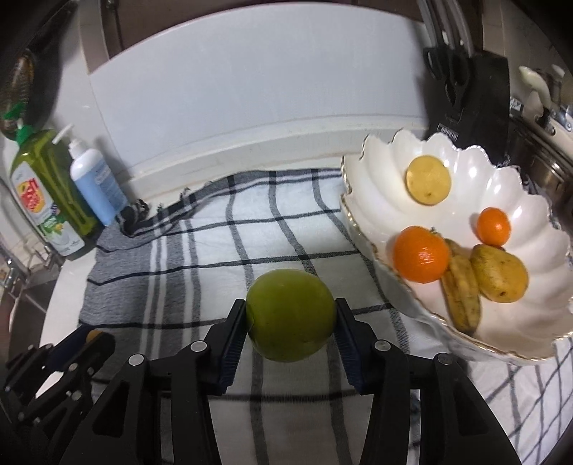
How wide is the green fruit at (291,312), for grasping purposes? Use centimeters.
4.1
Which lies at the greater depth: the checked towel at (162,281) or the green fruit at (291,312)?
checked towel
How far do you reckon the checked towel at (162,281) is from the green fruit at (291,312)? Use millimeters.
175
